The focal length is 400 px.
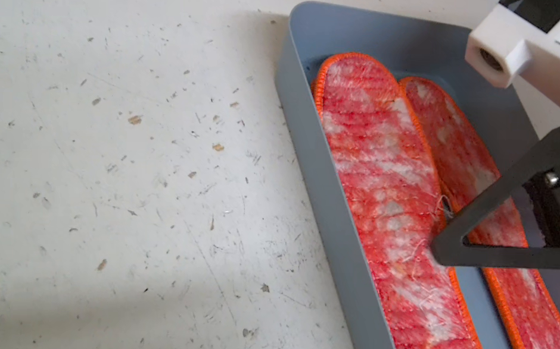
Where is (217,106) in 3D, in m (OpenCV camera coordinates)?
(-0.037, -0.036, 0.247)

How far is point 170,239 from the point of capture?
19.6 cm

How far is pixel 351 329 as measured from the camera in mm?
204

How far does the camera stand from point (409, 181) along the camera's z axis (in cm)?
24.1

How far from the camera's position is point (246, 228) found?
0.215 m

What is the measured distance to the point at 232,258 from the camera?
0.667ft

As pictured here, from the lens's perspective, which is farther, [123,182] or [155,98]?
[155,98]

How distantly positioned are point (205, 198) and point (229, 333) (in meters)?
0.068

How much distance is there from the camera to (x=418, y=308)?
20.0cm

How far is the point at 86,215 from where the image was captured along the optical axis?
187mm

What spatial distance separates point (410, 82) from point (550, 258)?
0.541 feet

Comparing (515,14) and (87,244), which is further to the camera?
(515,14)

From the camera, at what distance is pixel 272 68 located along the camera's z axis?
0.280 metres

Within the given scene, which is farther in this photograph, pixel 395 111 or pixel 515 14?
pixel 395 111

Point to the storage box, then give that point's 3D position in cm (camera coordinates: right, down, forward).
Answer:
(291, 93), at (0.7, -4.4, 24.8)

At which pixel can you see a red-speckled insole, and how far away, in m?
(398, 266), 0.211 m

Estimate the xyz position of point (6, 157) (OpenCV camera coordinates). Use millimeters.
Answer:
(-123, -6, 187)

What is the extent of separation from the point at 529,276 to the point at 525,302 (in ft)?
0.071

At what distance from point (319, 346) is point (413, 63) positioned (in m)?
0.226
